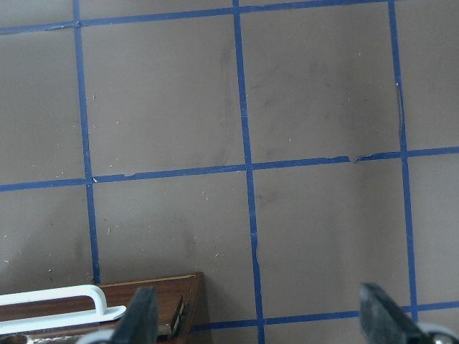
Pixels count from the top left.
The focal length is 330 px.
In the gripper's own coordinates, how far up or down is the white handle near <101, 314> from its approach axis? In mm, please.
123 down
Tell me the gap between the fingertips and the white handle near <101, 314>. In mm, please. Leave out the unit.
283
